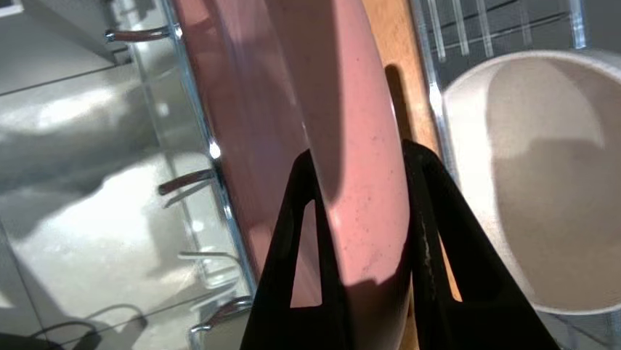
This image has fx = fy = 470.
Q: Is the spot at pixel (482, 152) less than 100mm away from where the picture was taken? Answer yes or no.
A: No
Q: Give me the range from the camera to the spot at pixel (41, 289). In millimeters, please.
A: Roughly 738mm.
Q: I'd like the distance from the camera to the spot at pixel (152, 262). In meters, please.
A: I'd say 0.750m.
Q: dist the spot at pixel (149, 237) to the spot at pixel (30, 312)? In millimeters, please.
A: They're about 218mm apart.
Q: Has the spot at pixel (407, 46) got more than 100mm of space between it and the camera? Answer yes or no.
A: Yes
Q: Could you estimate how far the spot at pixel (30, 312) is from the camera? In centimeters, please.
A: I'd say 73.9cm.
